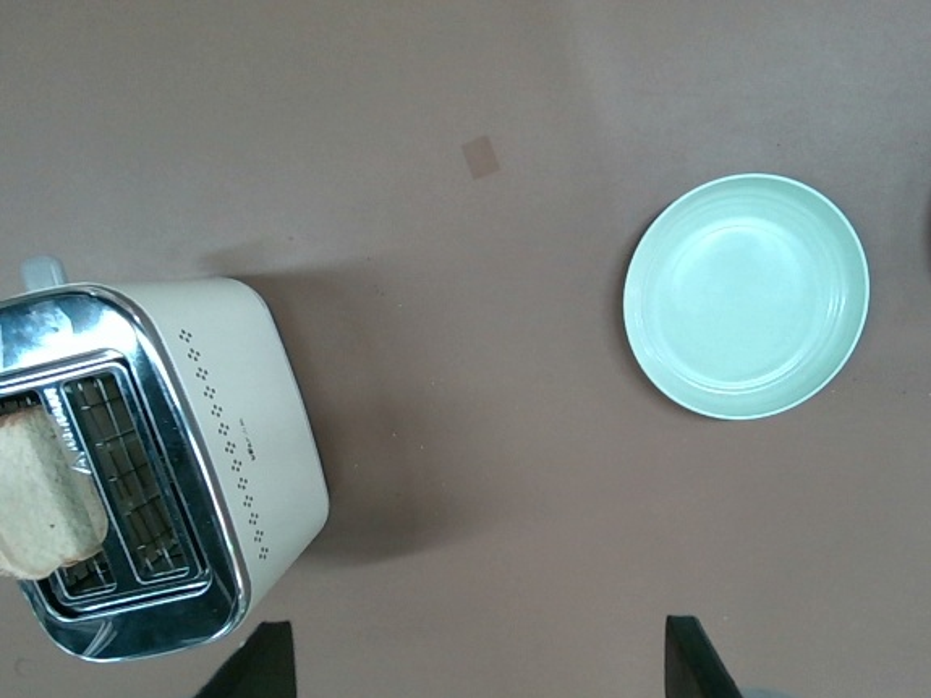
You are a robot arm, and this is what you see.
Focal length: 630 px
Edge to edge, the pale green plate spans 8 in.
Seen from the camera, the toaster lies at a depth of 15 in.
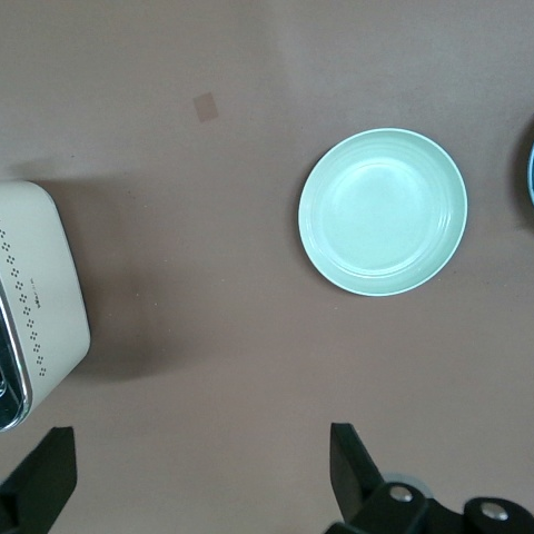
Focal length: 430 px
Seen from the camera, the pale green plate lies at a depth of 21 in.
